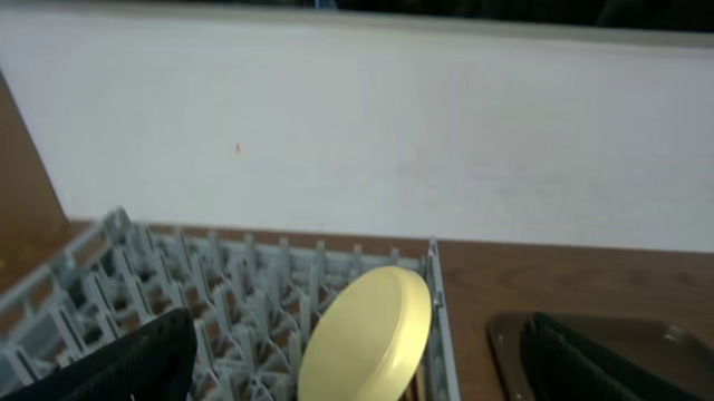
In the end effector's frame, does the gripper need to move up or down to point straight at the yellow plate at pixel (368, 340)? down
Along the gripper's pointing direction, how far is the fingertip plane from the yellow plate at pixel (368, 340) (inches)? 6.7 inches
